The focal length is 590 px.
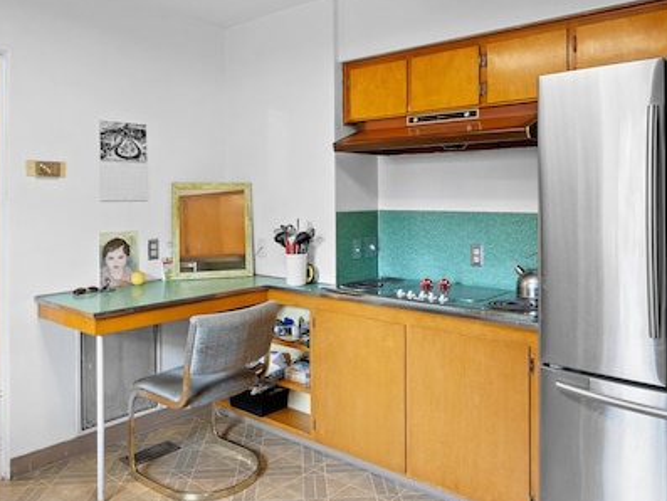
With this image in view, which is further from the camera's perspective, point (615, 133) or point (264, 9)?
point (264, 9)

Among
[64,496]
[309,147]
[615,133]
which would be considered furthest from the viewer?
[309,147]

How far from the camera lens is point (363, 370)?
10.4 feet

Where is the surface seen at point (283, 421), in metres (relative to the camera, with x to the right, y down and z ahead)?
(-0.31, 1.00, 3.61)

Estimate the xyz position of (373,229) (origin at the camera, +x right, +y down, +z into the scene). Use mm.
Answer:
(246, -140, 3801)

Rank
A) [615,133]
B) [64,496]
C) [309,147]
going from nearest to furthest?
[615,133], [64,496], [309,147]

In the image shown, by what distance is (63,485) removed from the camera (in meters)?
2.99

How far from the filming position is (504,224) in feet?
10.9

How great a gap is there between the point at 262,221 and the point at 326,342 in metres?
1.03

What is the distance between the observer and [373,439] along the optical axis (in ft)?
10.4

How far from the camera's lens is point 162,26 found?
3.64m

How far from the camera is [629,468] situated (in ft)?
7.12

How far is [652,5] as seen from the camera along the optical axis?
2586 mm

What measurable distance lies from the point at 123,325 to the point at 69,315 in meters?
0.30

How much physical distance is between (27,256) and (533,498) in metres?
2.65

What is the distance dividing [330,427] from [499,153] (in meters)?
1.76

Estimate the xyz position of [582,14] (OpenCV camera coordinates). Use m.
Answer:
(1.13, -1.08, 2.75)

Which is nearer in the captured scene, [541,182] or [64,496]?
[541,182]

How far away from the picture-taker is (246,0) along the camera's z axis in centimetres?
349

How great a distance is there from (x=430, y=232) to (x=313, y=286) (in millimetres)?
770

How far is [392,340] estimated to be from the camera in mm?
3041

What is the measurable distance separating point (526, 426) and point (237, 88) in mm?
2753
